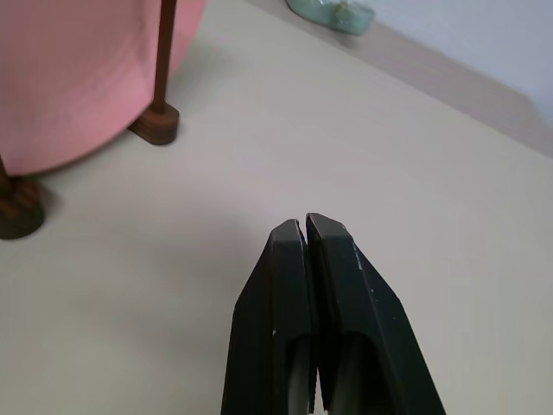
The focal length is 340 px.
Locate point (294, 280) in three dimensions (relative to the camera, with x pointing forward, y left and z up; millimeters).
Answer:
(66, -4, -14)

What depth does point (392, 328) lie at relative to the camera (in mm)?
61

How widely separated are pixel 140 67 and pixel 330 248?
176 mm

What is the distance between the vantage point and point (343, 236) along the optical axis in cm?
7.7

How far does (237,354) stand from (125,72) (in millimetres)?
185

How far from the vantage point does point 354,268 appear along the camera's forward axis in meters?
0.069

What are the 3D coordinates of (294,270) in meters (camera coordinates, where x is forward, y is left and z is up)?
(0.068, -0.004, -0.013)

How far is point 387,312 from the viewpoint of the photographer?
0.208 feet

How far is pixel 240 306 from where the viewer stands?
0.066 meters

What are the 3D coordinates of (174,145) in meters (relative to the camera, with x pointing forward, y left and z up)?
(0.224, 0.064, 0.040)

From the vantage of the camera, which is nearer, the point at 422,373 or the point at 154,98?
the point at 422,373

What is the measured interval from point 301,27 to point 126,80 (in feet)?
1.106

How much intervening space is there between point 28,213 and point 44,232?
0.044ft

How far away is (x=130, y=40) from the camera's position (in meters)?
0.187

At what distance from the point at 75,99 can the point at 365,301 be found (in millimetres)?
184

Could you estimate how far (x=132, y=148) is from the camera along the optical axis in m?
0.210

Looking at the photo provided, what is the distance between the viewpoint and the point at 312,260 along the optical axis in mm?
77

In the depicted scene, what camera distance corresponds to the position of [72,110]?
17.9 centimetres

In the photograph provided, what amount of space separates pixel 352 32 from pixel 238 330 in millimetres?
478
